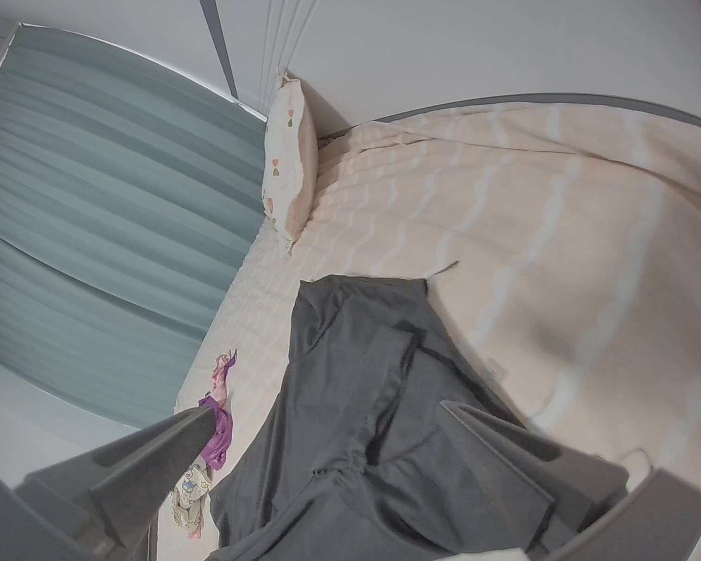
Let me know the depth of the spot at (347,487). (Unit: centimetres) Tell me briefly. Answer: The spot at (347,487) lies at roughly 18.9 cm from the camera.
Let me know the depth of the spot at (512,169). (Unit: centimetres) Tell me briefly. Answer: The spot at (512,169) lies at roughly 20.4 cm from the camera.
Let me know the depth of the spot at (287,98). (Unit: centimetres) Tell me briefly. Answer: The spot at (287,98) lies at roughly 46.5 cm from the camera.
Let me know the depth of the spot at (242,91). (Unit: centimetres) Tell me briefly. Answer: The spot at (242,91) lies at roughly 73.0 cm from the camera.
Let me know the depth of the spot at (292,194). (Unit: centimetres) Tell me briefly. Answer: The spot at (292,194) lies at roughly 54.9 cm from the camera.
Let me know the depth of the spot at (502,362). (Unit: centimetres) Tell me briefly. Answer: The spot at (502,362) lies at roughly 15.2 cm from the camera.
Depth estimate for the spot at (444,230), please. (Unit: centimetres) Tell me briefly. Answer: The depth of the spot at (444,230) is 24.6 cm.
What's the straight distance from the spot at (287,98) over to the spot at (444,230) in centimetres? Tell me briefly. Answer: From the spot at (287,98) to the spot at (444,230) it is 48.8 cm.
